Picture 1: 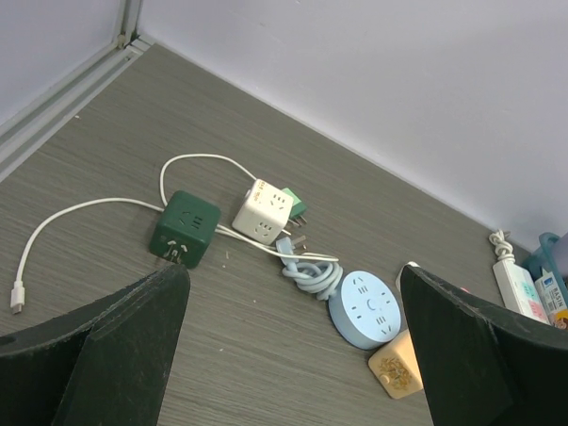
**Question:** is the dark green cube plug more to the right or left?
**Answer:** Left.

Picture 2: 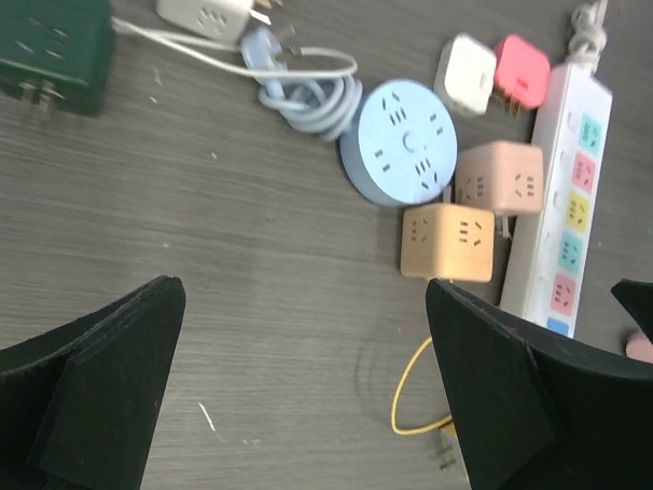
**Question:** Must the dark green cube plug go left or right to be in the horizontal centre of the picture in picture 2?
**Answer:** Right.

